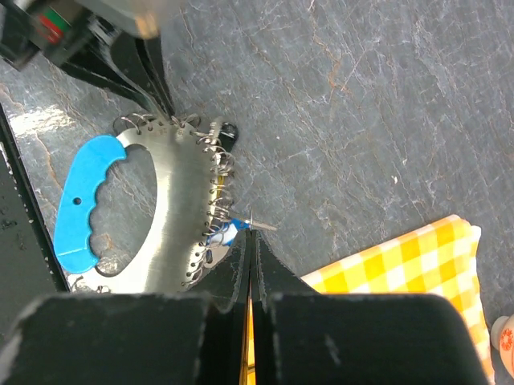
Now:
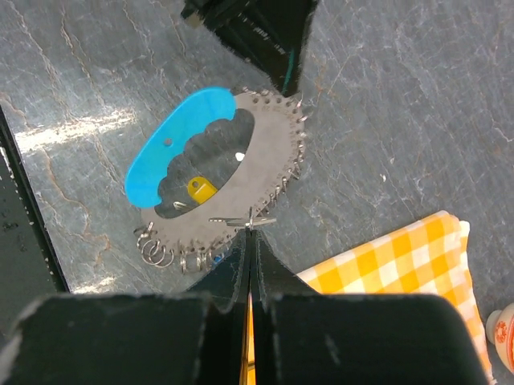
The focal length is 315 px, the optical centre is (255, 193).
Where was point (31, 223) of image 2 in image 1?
[31, 221]
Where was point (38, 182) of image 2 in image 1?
[38, 179]
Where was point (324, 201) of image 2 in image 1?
[333, 203]
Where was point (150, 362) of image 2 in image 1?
on the gripper
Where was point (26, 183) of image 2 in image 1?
[25, 179]
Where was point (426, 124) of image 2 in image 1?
[441, 124]
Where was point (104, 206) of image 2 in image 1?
[105, 205]
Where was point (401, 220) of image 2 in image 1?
[410, 223]
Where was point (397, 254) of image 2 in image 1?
[405, 258]
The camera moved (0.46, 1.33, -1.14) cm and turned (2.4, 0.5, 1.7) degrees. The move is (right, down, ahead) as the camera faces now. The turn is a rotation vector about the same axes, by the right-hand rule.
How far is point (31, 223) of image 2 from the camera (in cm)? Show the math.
In image 1: (31, 221)
Lens distortion: small
Without the rotation = (31, 221) rotated by (-2.4, -0.5, -1.7) degrees = (27, 241)
Parallax in y = 241 − 223 = 18 px
Pixels from centre = 241 − 193 = 48 px
Depth = (focal length × move down − pixels from centre × move ahead) ÷ parallax = (315 × 1.33 − 48 × (-1.14)) ÷ 18 = (418.95 − (-54.72)) ÷ 18 = 473.67 ÷ 18 = 26.3 cm
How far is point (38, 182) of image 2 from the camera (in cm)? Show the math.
In image 1: (38, 179)
Lens distortion: small
Without the rotation = (38, 179) rotated by (-2.4, -0.5, -1.7) degrees = (34, 199)
Parallax in y = 199 − 182 = 17 px
Pixels from centre = 199 − 193 = 6 px
Depth = (focal length × move down − pixels from centre × move ahead) ÷ parallax = (315 × 1.33 − 6 × (-1.14)) ÷ 17 = (418.95 − (-6.84)) ÷ 17 = 425.79 ÷ 17 = 25.0 cm
